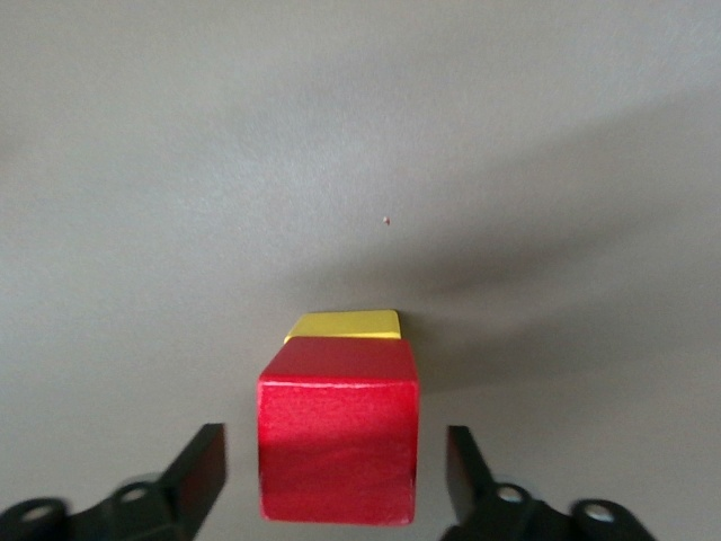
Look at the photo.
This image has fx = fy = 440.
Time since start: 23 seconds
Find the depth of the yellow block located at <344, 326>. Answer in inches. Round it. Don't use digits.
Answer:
eight inches
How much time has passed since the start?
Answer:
23 seconds
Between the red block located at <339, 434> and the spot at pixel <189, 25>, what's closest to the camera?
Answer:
the red block located at <339, 434>
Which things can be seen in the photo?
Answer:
Two blocks, gripper fingers, a plain surface
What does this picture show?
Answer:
A red block sits between two black gripper fingers, with a yellow block partly visible behind it on a plain grey surface.
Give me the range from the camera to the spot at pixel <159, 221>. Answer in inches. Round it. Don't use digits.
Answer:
nine inches
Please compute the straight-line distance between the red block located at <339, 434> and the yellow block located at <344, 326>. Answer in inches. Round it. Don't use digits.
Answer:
three inches
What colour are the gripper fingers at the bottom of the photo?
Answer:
The gripper fingers are black.
